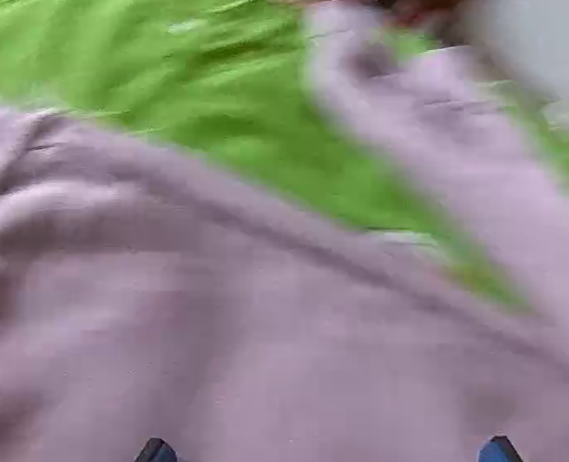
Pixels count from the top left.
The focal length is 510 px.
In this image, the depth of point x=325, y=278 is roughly 16.2cm.
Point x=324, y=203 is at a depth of 19.3cm.
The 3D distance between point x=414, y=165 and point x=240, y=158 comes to 9.0cm.
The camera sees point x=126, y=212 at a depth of 14.9cm.
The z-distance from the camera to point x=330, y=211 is 19.0cm.
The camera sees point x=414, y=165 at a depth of 23.7cm.
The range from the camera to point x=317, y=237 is 16.8cm.
